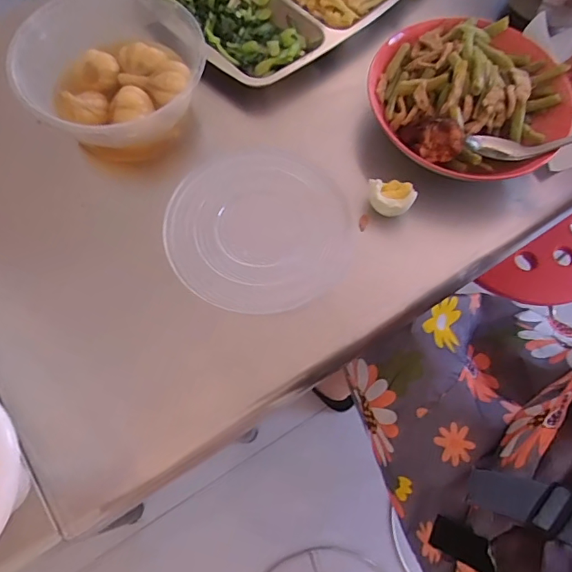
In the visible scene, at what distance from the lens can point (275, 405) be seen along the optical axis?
41.7cm

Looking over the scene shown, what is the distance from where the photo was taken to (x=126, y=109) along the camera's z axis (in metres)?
0.45

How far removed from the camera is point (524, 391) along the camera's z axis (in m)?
0.54

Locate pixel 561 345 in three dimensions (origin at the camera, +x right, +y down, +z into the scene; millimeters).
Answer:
(320, 70, 558)

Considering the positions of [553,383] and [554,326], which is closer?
[553,383]

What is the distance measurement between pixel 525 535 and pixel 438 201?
34.2 cm

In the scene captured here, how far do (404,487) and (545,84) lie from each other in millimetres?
442

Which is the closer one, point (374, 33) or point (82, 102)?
point (82, 102)

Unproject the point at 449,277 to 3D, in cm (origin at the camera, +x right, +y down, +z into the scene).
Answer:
(15.6, -0.8, 45.8)

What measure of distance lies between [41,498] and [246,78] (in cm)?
41.9

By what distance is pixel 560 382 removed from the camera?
0.52m

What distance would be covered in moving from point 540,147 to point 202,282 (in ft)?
1.12

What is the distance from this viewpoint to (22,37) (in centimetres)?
42.2

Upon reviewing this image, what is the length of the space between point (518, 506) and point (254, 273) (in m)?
0.27

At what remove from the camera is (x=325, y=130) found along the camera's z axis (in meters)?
0.52

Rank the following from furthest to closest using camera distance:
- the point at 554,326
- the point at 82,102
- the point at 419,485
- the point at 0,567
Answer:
the point at 554,326, the point at 419,485, the point at 82,102, the point at 0,567

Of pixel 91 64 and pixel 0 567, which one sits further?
pixel 91 64

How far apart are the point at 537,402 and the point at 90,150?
0.52m

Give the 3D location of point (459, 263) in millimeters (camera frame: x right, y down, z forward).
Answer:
(167, -22, 463)

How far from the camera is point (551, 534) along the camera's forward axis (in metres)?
0.24

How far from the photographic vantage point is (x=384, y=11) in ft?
1.76

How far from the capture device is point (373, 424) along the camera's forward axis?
1.831ft

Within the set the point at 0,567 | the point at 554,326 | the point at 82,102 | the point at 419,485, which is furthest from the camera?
the point at 554,326
